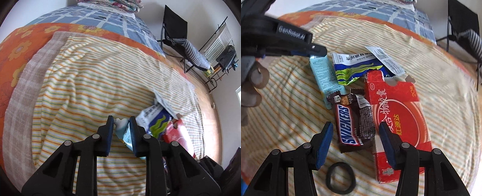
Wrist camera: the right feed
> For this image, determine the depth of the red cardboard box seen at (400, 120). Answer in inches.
5.2 in
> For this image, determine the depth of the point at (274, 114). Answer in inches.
5.2 in
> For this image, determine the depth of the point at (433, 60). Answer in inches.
9.7 in
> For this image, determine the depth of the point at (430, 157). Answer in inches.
2.6 in
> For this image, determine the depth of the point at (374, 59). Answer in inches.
7.0 in
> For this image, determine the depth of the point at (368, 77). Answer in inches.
6.1 in
